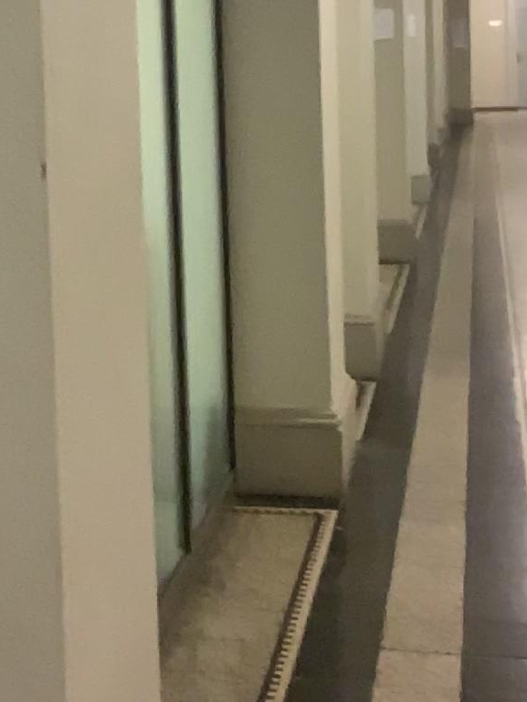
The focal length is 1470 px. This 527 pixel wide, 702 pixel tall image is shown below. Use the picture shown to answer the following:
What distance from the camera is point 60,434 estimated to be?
1830 mm

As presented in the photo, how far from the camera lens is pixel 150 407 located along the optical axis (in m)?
2.77

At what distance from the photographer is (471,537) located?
459 centimetres

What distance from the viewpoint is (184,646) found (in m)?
3.88

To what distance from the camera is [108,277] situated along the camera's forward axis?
1.97 meters

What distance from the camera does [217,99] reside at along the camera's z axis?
4788mm

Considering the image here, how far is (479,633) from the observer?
3958mm
